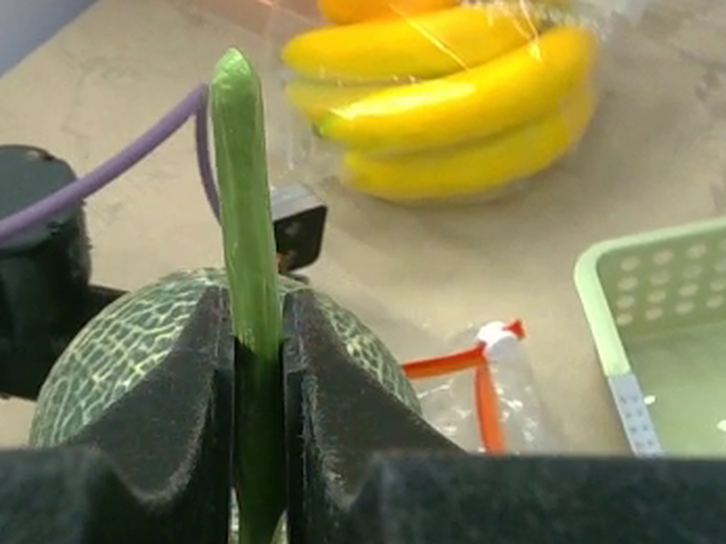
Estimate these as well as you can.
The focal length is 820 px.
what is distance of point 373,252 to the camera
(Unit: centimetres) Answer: Around 51.0 centimetres.
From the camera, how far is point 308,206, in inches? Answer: Estimated at 16.3 inches.
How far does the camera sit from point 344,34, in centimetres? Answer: The camera is 46.6 centimetres from point 344,34.
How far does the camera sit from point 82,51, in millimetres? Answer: Depth: 676 millimetres.
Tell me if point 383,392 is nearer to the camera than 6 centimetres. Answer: no
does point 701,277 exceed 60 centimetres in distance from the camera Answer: no
